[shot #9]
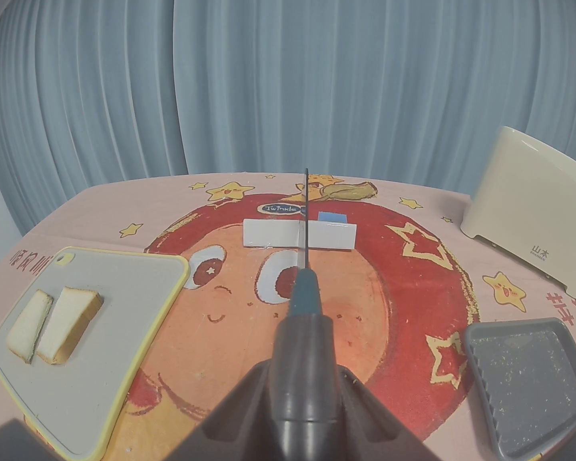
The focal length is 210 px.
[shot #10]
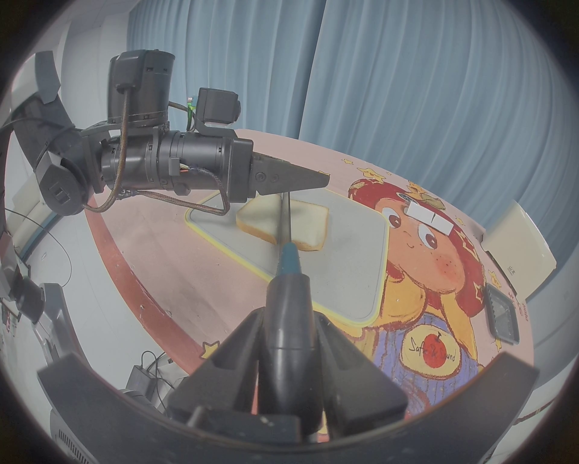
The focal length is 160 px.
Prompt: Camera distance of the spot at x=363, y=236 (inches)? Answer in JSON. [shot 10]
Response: {"result_in": 8.0}

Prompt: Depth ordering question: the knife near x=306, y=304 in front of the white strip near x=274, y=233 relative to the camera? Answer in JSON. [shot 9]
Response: {"result": true}

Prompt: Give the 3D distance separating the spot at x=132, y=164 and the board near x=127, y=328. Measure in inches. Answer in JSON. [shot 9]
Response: {"result_in": 46.4}

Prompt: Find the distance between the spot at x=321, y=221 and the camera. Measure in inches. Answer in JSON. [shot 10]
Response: {"result_in": 7.7}

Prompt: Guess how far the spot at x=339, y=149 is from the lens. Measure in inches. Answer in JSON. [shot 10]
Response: {"result_in": 35.0}

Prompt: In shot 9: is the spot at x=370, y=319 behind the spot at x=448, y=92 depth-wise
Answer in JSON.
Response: {"result": false}

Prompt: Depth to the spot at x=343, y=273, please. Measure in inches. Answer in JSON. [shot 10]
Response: {"result_in": 6.3}

